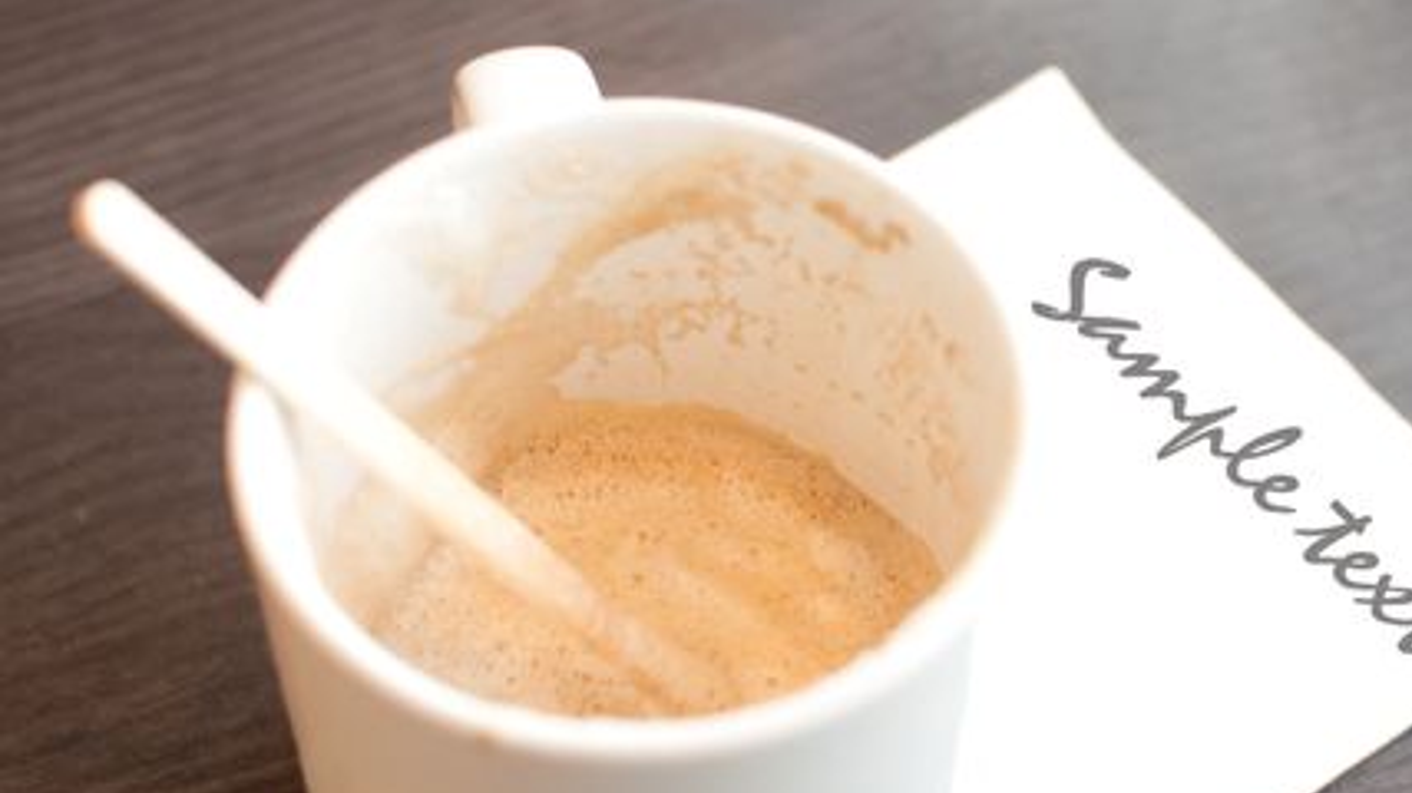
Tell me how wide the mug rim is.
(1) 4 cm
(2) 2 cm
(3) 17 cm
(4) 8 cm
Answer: 4
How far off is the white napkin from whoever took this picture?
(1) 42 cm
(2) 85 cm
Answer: 1
